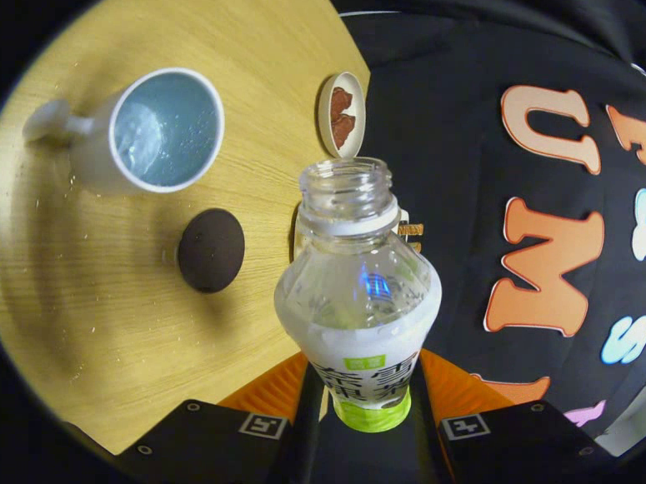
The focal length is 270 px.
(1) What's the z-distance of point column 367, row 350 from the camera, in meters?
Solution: ~0.079 m
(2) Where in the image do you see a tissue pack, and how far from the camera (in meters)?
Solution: I don't see the tissue pack anywhere in the frame.
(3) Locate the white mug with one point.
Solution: column 148, row 136
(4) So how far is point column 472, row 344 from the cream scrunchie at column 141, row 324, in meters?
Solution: The camera can't see the cream scrunchie from here.
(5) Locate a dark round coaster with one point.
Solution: column 209, row 249
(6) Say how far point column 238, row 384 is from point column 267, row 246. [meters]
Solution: ~0.253 m
